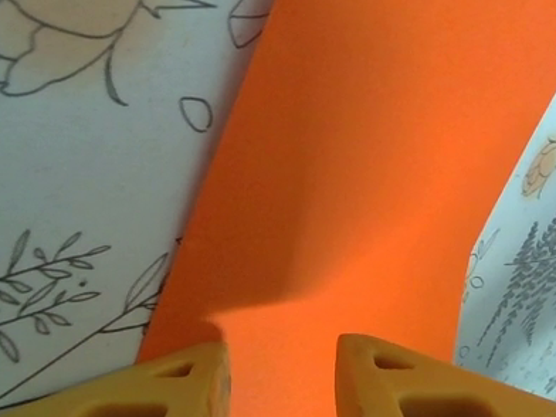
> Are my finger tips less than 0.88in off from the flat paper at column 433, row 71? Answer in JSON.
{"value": false}
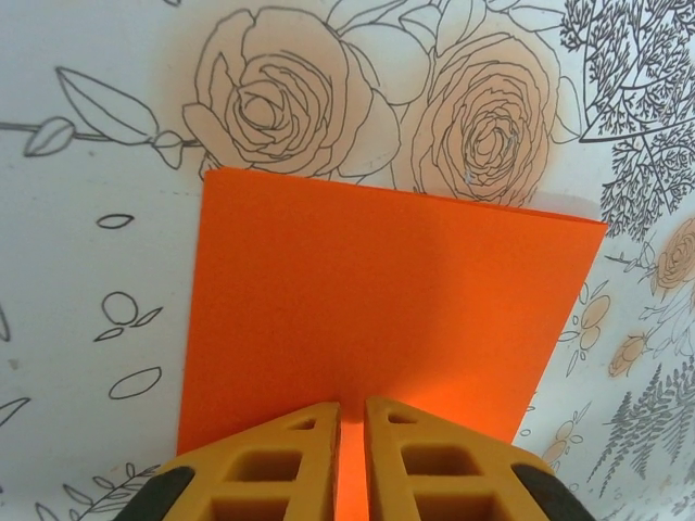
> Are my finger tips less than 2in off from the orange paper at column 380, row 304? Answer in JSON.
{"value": true}
